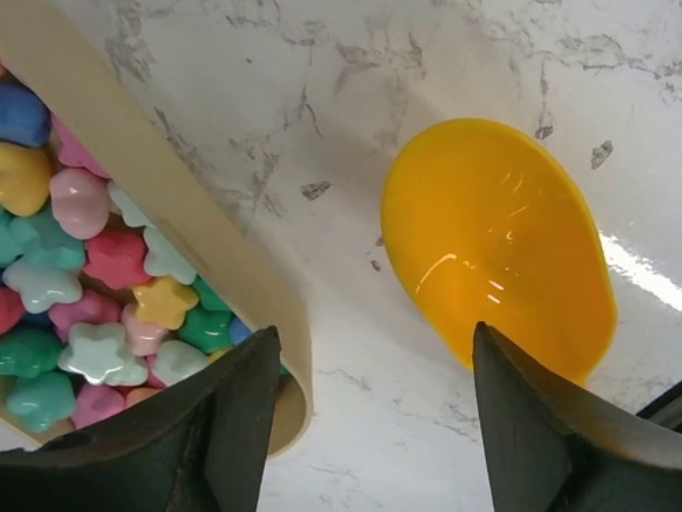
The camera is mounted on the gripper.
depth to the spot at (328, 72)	0.172 meters
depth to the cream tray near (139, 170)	0.152 meters
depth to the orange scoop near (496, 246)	0.196 meters
